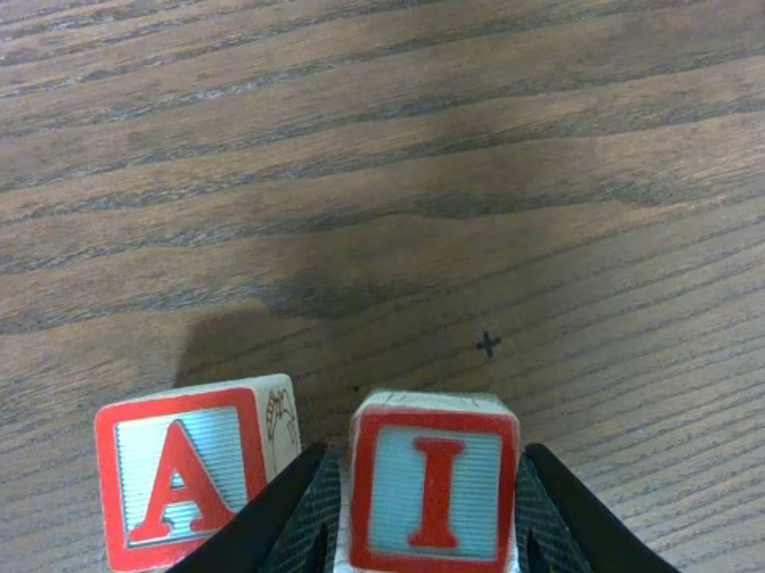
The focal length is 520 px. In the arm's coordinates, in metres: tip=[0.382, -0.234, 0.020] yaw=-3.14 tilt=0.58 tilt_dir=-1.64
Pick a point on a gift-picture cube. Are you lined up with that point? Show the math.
Gift-picture cube: at (435, 440)
Where the gripper would land: (418, 469)
Gap right in the image ≈ 0.002 m
Gap up in the image ≈ 0.007 m
Image right, in the arm's axes = (cos(yaw), sin(yaw)) = (cos(-3.14), sin(-3.14)) = (-1.000, -0.002)
Image up, in the arm's axes = (-sin(yaw), cos(yaw)) = (0.002, -1.000)
Move = gap right × image right + gap up × image up = 0.002 × (-1.000, -0.002) + 0.007 × (0.002, -1.000) = (-0.002, -0.007) m
New position = tip + move = (0.382, -0.234) + (-0.002, -0.007) = (0.380, -0.241) m
Distance to move = √((-0.002)² + (-0.007)²) = 0.007 m
Lined up (within 0.02 m)? 0.007 < 0.02, so yes
